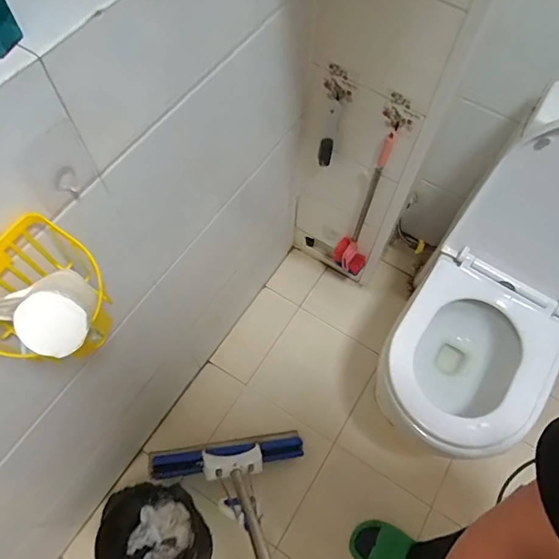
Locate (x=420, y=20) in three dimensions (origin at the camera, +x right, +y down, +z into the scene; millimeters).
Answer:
(225, -413, 714)

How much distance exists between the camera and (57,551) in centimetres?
108.6

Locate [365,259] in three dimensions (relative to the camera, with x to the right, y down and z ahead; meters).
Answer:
(0.257, -0.059, 1.335)

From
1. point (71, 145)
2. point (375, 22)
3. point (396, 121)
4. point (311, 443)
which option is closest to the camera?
point (71, 145)

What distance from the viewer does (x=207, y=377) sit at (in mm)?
1339

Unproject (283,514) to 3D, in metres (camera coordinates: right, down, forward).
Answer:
(0.012, 0.620, 1.163)

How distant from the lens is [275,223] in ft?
4.32

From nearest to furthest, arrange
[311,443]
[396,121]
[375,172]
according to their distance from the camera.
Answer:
[396,121], [375,172], [311,443]

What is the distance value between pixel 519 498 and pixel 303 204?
1048mm

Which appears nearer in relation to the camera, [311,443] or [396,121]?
[396,121]

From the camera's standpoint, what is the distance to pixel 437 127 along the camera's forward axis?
115.2cm

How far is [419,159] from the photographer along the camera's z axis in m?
1.28

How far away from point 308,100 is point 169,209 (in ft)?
1.34

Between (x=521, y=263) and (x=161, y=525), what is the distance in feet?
3.46

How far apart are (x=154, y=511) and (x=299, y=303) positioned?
28.09 inches

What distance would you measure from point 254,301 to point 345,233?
35.4 centimetres

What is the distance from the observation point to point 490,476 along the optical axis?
3.872 ft

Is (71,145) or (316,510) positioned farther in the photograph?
(316,510)

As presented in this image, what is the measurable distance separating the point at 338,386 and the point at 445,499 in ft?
1.36

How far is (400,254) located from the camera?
1.56 metres

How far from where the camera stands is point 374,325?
4.771 feet

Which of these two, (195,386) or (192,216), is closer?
(192,216)

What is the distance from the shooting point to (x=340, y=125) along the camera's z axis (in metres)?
0.97
